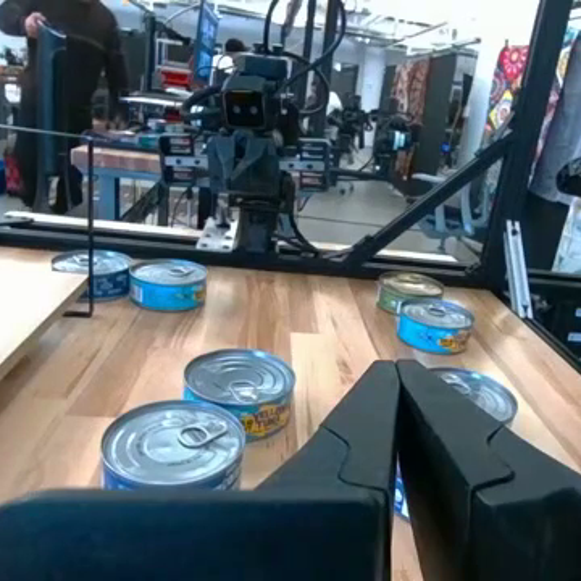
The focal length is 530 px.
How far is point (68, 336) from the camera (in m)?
0.490
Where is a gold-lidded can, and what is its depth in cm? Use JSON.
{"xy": [401, 284], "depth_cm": 67.5}
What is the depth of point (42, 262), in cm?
65.3
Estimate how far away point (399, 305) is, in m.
0.652
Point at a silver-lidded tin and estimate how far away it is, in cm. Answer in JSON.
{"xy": [167, 284], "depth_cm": 57.4}
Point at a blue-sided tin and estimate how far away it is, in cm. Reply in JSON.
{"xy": [175, 441], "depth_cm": 32.1}
